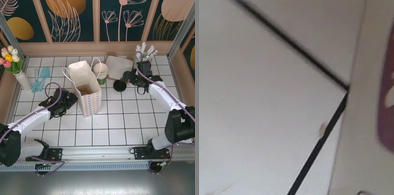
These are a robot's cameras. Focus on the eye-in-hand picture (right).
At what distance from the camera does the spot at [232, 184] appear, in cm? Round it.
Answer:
16 cm from the camera.
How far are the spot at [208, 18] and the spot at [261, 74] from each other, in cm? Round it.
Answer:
Close to 3 cm.
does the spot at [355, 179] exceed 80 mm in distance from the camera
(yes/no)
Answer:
yes
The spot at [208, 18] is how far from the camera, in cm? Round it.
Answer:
It's about 14 cm away.
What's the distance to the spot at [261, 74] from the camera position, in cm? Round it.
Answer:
About 16 cm.
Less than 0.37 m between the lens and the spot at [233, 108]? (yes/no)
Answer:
yes
